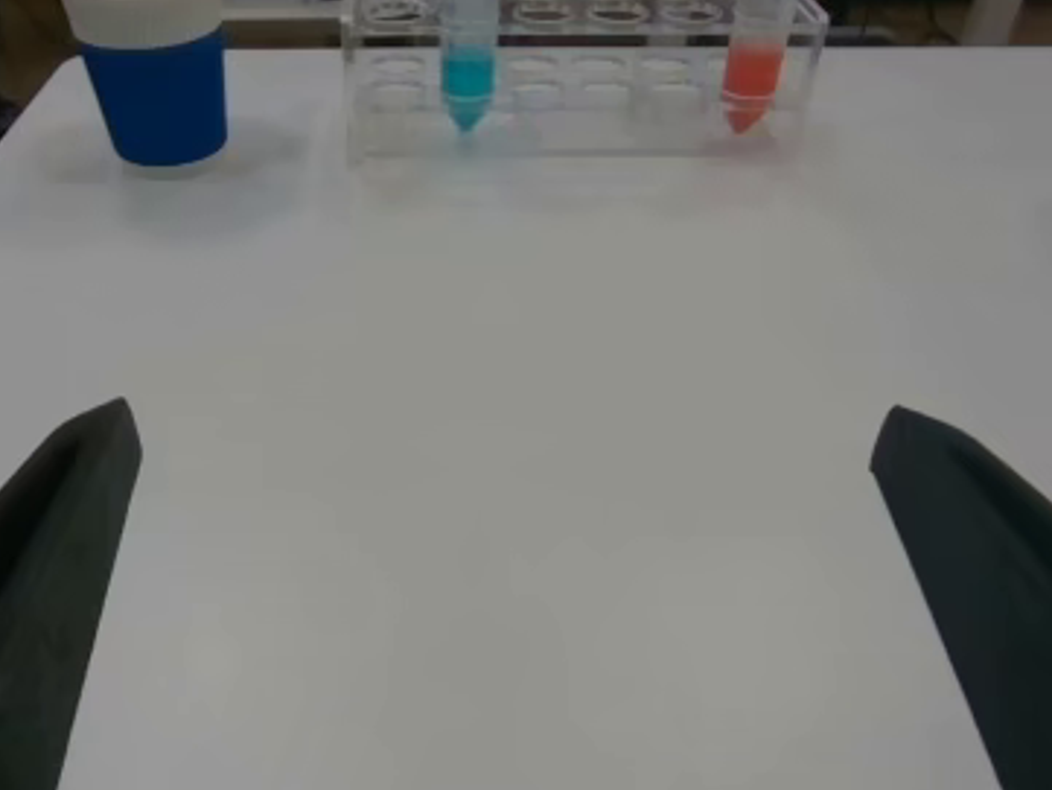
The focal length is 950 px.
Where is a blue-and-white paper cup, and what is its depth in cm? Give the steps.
Pixel: (167, 33)
Endpoints: (86, 62), (222, 56)
Span in pixels = √((222 - 86)² + (62 - 56)²) = 136 px
Real span ≈ 6.4 cm
Depth = focal length × real span / span in pixels = 950 × 6.4 / 136 = 44.7 cm
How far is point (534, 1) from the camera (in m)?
0.510
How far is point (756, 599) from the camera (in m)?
0.283
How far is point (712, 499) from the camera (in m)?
0.313
